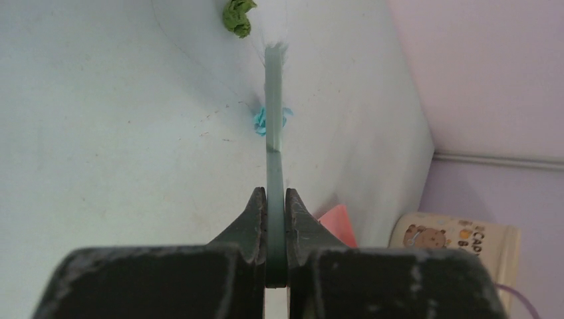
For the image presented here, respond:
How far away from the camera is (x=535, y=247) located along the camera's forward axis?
28.44 inches

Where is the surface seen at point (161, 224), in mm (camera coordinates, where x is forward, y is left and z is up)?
(278, 119, -62)

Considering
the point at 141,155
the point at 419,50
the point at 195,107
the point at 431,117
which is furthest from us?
the point at 431,117

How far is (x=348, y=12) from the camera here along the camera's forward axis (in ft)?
1.573

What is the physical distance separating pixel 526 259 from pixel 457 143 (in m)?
0.356

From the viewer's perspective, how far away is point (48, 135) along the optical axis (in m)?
0.208

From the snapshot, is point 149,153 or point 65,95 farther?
point 149,153

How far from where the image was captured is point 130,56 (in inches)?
9.53

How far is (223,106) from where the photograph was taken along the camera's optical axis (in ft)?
1.038

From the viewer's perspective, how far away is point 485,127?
30.56 inches

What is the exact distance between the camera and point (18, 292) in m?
0.204

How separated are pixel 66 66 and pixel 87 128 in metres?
0.047

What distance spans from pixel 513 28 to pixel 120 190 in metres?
0.685

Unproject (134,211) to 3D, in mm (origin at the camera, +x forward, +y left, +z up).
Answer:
(257, 135, -46)

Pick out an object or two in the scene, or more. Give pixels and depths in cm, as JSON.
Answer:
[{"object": "green scrap", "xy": [239, 16], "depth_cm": 29.8}]

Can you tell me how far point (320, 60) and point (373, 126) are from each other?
8.50 inches

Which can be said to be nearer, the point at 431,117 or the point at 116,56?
the point at 116,56

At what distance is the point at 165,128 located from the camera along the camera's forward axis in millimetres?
271
